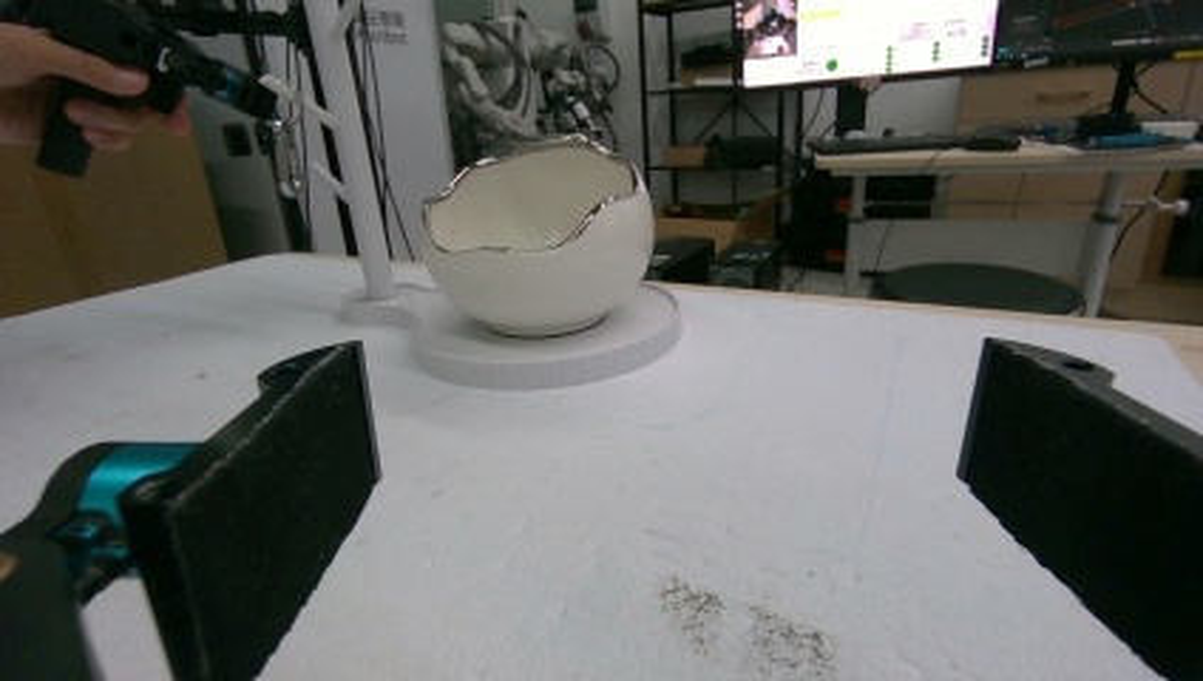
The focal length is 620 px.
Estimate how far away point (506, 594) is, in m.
0.18
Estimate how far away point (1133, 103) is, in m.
1.57
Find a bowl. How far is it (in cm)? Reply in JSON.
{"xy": [540, 219], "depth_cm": 40.0}
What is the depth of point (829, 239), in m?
2.67
